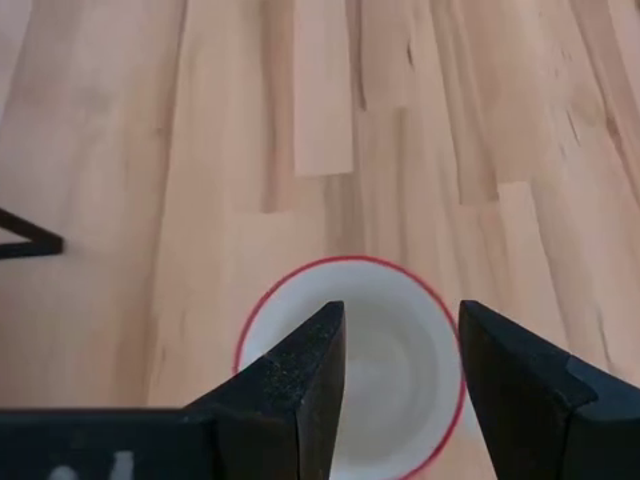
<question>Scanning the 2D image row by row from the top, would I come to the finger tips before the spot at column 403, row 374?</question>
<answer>Yes.</answer>
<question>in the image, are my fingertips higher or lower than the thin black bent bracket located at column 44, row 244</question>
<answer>Lower.</answer>
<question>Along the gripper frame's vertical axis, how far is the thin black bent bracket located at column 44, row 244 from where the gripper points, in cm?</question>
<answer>Down by 4.9 centimeters.</answer>
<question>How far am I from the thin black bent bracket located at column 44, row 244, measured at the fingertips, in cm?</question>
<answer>30.2 centimeters.</answer>
